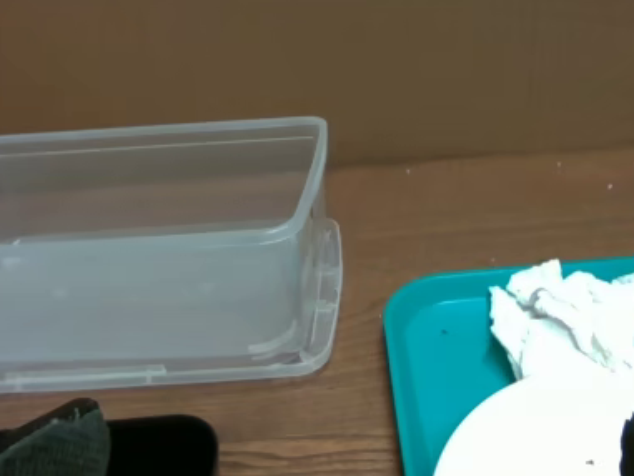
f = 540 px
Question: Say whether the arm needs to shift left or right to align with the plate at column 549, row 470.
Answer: Right

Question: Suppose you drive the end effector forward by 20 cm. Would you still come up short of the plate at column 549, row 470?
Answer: No

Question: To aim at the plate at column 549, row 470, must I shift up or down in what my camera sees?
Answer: Down

